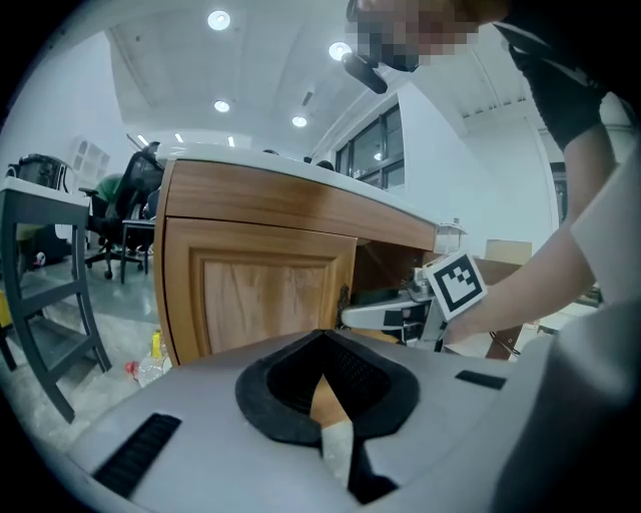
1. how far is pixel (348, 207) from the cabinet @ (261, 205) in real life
5.2 in
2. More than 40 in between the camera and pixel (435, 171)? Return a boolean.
true
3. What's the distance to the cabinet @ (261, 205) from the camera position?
7.2 in
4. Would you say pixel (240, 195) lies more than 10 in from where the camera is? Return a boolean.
false
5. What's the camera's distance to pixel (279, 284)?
8.2 in
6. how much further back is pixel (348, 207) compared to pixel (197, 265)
3.0 in
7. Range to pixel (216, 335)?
6.9 in
